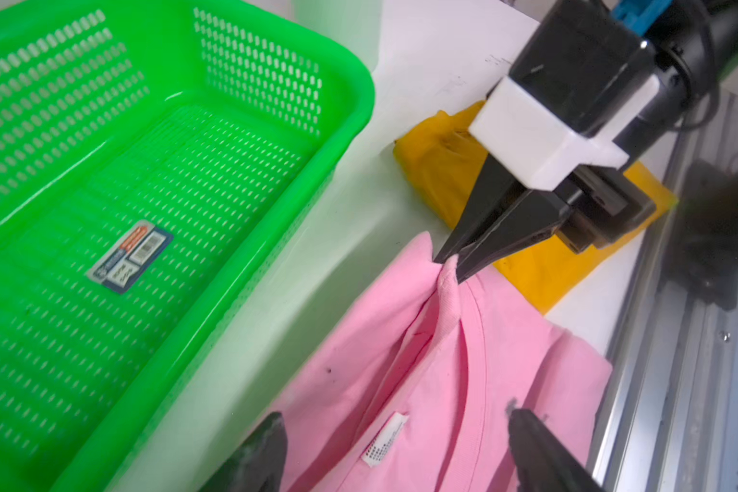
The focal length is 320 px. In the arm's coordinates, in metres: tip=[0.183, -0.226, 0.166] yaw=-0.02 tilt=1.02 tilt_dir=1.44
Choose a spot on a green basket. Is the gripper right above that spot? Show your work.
Green basket: at (245, 71)
Where the gripper would land: (368, 436)
Offset right in the image: about -0.135 m
Offset up in the image: about 0.286 m
Image right, in the arm's axes = (cos(yaw), sin(yaw)) = (cos(-0.02), sin(-0.02)) = (1.000, -0.020)
Image up, in the arm's axes = (-sin(yaw), cos(yaw)) = (0.020, 1.000)
Move = offset right * image right + offset up * image up = -0.135 * (1.000, -0.020) + 0.286 * (0.020, 1.000) = (-0.129, 0.289) m
New position = tip + move = (0.183, -0.226) + (-0.129, 0.289) = (0.054, 0.063) m
Length of the move = sqrt((-0.129)^2 + 0.289^2) = 0.316 m
Lined up (within 0.02 m)? 0.316 >= 0.02, so no
